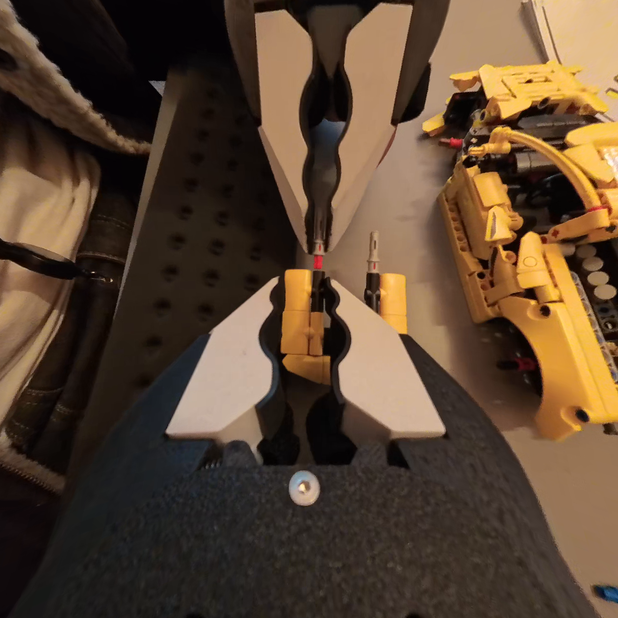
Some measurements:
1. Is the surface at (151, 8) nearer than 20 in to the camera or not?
yes
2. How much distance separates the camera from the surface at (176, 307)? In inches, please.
5.9 in
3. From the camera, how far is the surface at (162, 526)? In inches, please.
1.8 in
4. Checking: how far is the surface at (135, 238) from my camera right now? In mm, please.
188 mm
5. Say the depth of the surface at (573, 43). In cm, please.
24.1 cm
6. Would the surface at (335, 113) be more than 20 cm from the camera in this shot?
no
